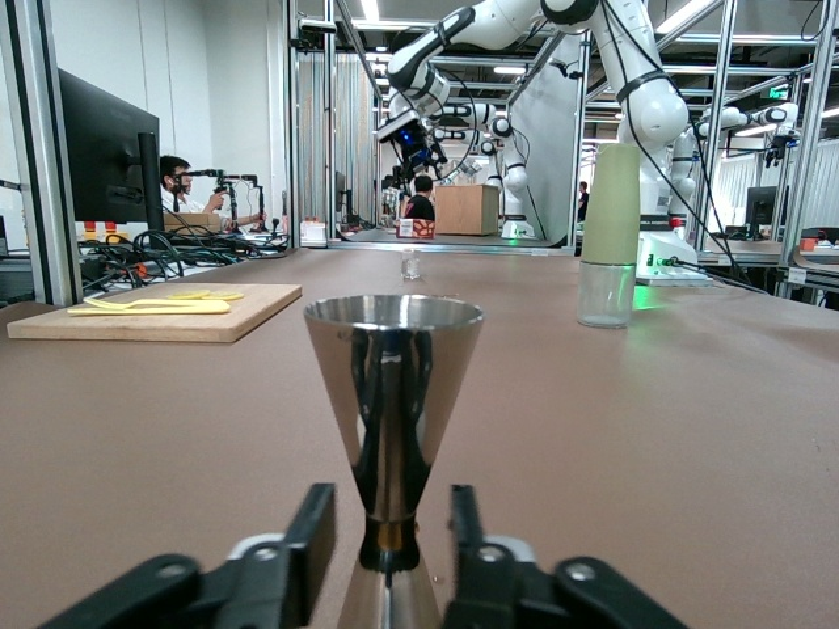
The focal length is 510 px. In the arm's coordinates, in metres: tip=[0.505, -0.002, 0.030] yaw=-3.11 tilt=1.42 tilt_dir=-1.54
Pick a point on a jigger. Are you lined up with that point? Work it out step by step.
Jigger: at (395, 353)
Where the gripper would land if lowered straight down: (392, 512)
Error right in the image ≈ 0.004 m
Error up in the image ≈ -0.041 m (measured in the arm's xy plane; from this camera angle, the point appears above the landing spot)
Image right, in the arm's axes = (cos(yaw), sin(yaw)) = (cos(-3.11), sin(-3.11)) = (-1.000, -0.032)
Image up, in the arm's axes = (-sin(yaw), cos(yaw)) = (0.032, -1.000)
Move = error right · image right + error up · image up = 0.004 · (-1.000, -0.032) + (-0.041) · (0.032, -1.000) = (-0.005, 0.041) m
New position = tip + move = (0.505, -0.002) + (-0.005, 0.041) = (0.500, 0.039) m
Distance to move = √((-0.005)² + 0.041²) = 0.041 m
Lined up (within 0.02 m)? 0.041 ≥ 0.02, so no
